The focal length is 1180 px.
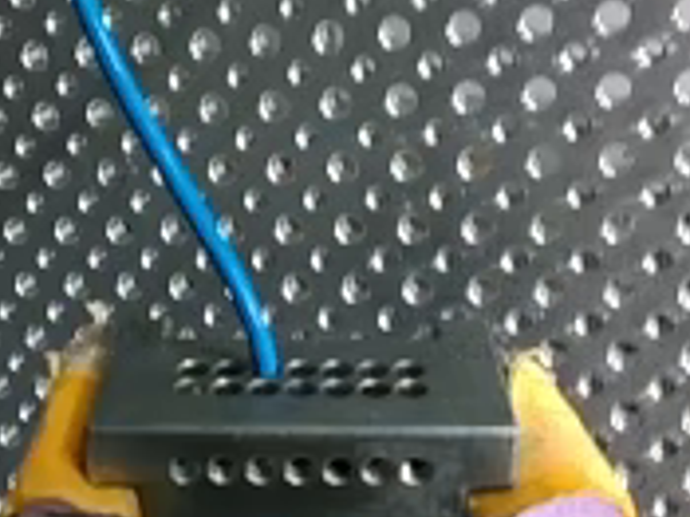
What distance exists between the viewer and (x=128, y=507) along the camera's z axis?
11.3 centimetres

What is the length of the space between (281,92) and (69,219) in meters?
0.09

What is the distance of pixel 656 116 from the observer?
0.33 meters

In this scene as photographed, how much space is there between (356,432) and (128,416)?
0.02 m

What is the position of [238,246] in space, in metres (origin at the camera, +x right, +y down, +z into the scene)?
(-0.034, -0.004, 0.380)

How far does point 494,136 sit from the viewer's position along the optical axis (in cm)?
34.3

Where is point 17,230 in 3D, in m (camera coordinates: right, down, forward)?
(-0.113, -0.010, 0.405)

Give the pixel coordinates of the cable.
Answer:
[116,65]

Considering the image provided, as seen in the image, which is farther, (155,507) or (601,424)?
(601,424)

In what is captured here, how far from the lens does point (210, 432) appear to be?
0.11m

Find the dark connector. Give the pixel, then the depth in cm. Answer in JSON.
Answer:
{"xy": [301, 404], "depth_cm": 11.6}

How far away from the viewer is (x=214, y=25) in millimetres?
356

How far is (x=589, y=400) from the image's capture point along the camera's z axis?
0.36 meters

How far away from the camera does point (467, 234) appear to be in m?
0.36

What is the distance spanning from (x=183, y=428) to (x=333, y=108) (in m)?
0.25

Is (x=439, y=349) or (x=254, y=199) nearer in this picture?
(x=439, y=349)

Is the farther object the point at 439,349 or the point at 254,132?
the point at 254,132

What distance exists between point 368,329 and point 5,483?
16.2cm

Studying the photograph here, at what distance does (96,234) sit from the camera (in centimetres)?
39.2
